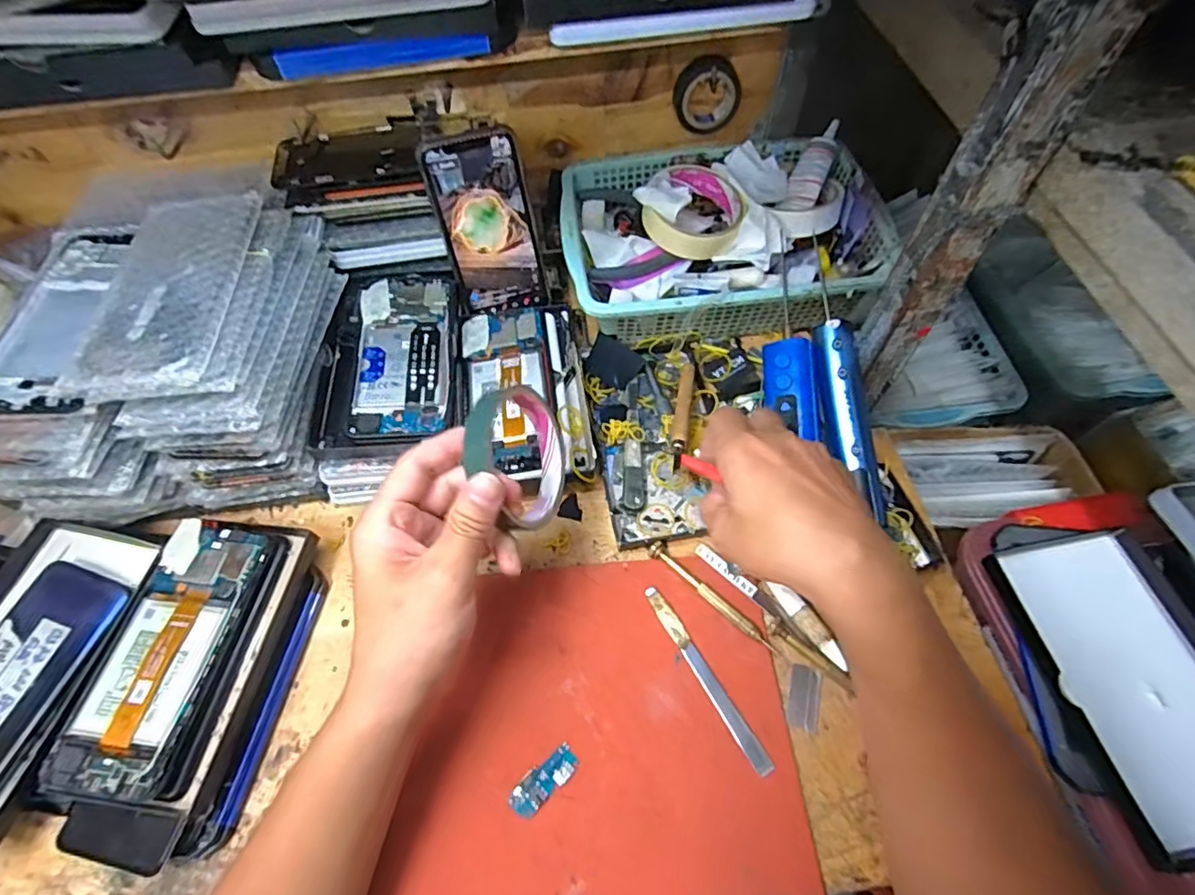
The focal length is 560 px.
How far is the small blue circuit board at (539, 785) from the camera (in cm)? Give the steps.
Endpoints: (512, 810), (573, 752)
Actual size ≈ 5.0 cm
Size in pixels = sqrt((573 - 512)^2 + (810 - 752)^2) = 84 px
Depth = focal length * actual size / size in pixels = 560 * 5.0 / 84 = 33.3 cm
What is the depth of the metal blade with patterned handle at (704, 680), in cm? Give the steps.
Endpoints: (647, 588), (768, 774)
Actual size ≈ 14.3 cm
Size in pixels = sqrt((768 - 647)^2 + (774 - 588)^2) = 222 px
Depth = focal length * actual size / size in pixels = 560 * 14.3 / 222 = 36.1 cm
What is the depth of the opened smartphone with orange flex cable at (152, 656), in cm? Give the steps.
Endpoints: (248, 531), (104, 798)
Actual size ≈ 19.4 cm
Size in pixels = sqrt((248 - 104)^2 + (798 - 531)^2) = 303 px
Depth = focal length * actual size / size in pixels = 560 * 19.4 / 303 = 35.9 cm
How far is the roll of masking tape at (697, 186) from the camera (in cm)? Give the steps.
Endpoints: (641, 212), (746, 212)
Actual size ≈ 9.4 cm
Size in pixels = 746 - 641 = 105 px
Depth = focal length * actual size / size in pixels = 560 * 9.4 / 105 = 50.1 cm
